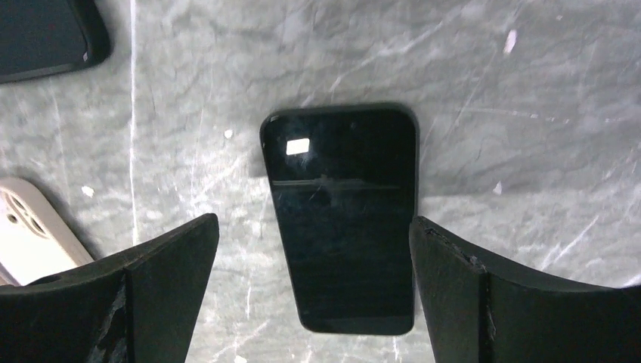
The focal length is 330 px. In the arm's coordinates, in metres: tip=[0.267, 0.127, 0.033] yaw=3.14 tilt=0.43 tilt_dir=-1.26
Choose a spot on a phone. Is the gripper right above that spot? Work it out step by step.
Phone: at (344, 219)
Spot straight below the gripper: (320, 199)
Offset right in the picture ≈ 0.012 m
Offset up in the picture ≈ -0.012 m
Picture right, in the arm's axes = (cos(yaw), sin(yaw)) = (cos(3.14), sin(3.14)) = (-1.000, 0.002)
Picture up, in the arm's axes = (-sin(yaw), cos(yaw)) = (-0.002, -1.000)
Move = offset right × picture right + offset up × picture up = 0.012 × (-1.000, 0.002) + (-0.012) × (-0.002, -1.000) = (-0.012, 0.012) m
New position = tip + move = (0.267, 0.127) + (-0.012, 0.012) = (0.255, 0.139) m
Distance to move = √((-0.012)² + 0.012²) = 0.017 m
Lined up (within 0.02 m)? 0.017 < 0.02, so yes
